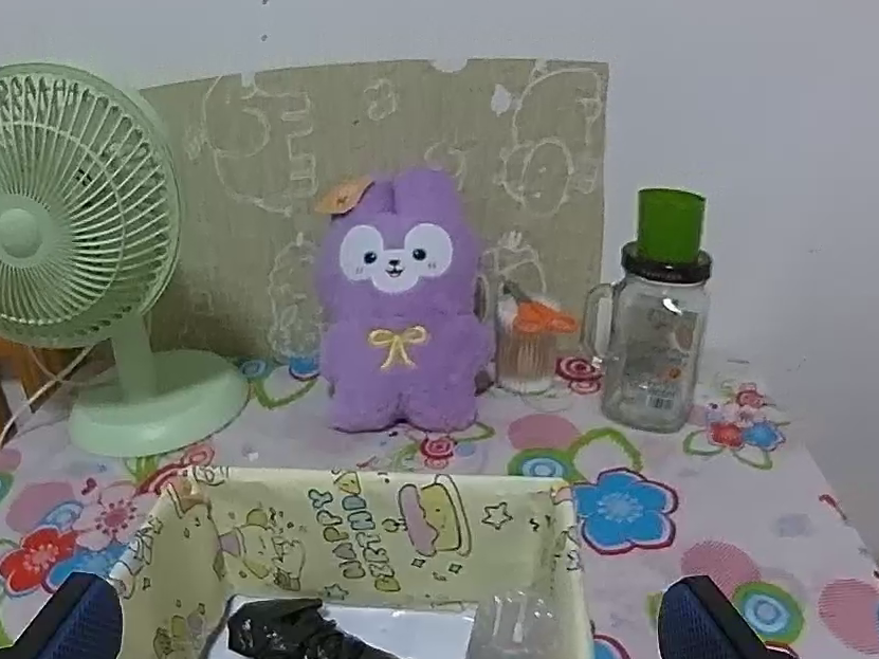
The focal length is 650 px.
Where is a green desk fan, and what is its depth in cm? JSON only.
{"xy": [43, 178], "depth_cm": 36.5}
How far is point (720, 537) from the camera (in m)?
0.383
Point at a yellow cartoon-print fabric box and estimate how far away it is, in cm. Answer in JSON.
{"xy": [420, 541], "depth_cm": 31.6}
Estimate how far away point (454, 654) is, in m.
0.311
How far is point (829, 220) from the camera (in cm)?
52.7
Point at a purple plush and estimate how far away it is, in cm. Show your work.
Location: (407, 345)
Edges: (323, 305), (474, 297)
Size in pixels = sqrt((474 - 323)**2 + (305 - 297)**2) = 151 px
True size ~ 12.3 cm
Distance = focal length * true size / size in pixels = 650 * 12.3 / 151 = 52.9 cm
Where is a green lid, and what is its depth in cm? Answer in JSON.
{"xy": [672, 216], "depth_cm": 42.5}
